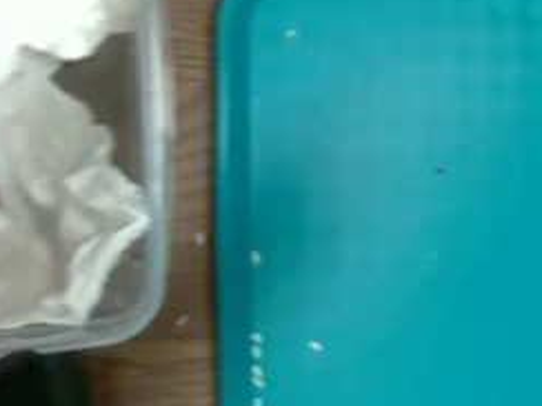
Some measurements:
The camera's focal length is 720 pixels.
distance from camera to the point at (525, 254)? I need it in centimeters. approximately 37.2 cm
depth check: the point at (309, 393) vs the point at (41, 265), which is farther the point at (309, 393)
How far does the camera sit from the point at (3, 218)? I need it in centimeters. approximately 29.3 cm
Let me know the depth of the point at (316, 247). I need it in centimeters. approximately 36.8 cm
Report the depth value at the point at (294, 329). I need it in centimeters. approximately 37.0 cm
the depth at the point at (207, 80)? I need it in centimeters. approximately 36.3 cm
